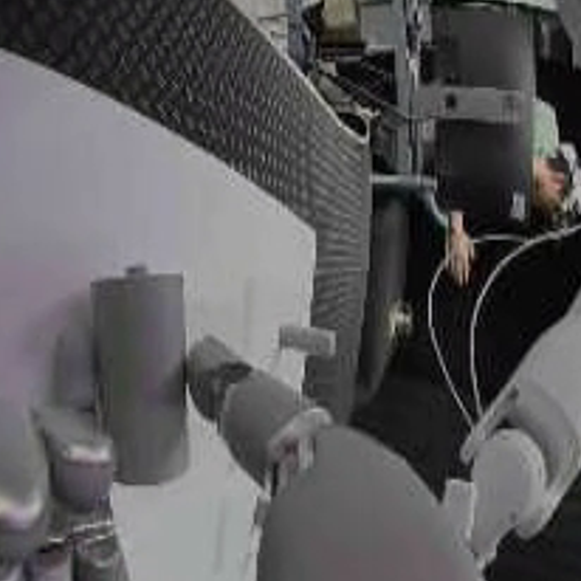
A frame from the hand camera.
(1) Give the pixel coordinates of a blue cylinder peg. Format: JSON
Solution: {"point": null}
(2) Locate a small grey peg with one point. Format: JSON
Solution: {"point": [139, 370]}
(3) What's the depth to the point at (x=35, y=162) in centimetres? Format: JSON
Solution: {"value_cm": 10.5}
